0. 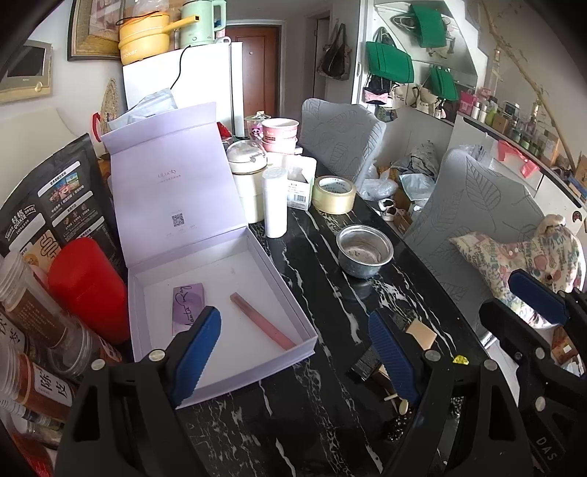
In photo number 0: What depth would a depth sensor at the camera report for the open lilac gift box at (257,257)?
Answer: ~37.1 centimetres
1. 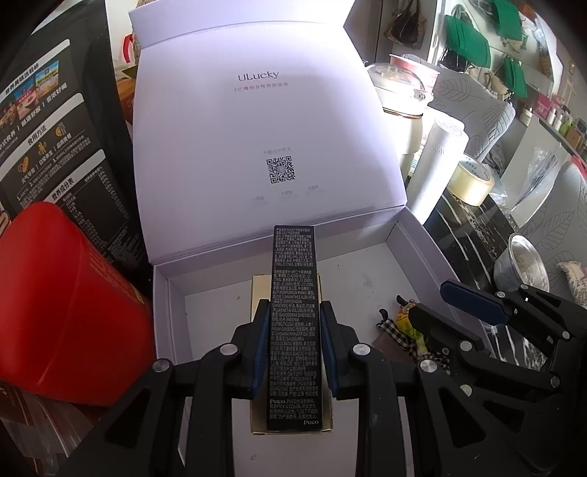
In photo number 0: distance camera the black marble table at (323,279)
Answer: ~37.7 centimetres
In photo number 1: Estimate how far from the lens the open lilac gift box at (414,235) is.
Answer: ~18.5 centimetres
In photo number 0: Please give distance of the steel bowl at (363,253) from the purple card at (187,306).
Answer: ~32.4 centimetres
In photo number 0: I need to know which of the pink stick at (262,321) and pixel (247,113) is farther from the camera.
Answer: pixel (247,113)
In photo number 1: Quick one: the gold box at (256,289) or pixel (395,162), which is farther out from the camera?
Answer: pixel (395,162)
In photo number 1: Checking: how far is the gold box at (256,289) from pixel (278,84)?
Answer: ~16.3 centimetres
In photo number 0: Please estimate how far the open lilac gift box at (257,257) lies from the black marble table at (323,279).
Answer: ~11.7 centimetres
